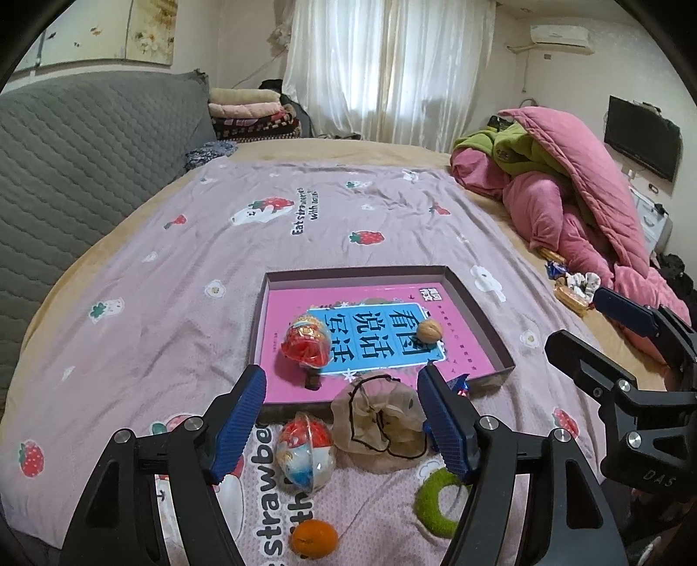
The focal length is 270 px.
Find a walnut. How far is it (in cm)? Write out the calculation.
Pixel: (430, 331)
Edges: (429, 318), (429, 345)
Span in pixels = 345 - 318 = 27 px
Actual span ~ 3.4 cm
Distance = focal length * actual span / span in pixels = 270 * 3.4 / 27 = 34.0 cm
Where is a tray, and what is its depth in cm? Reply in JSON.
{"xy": [483, 321], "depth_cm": 34.1}
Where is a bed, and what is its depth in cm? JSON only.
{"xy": [174, 270], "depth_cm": 41.9}
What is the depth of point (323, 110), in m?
2.174
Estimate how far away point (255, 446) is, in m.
0.223
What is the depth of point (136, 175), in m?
0.676
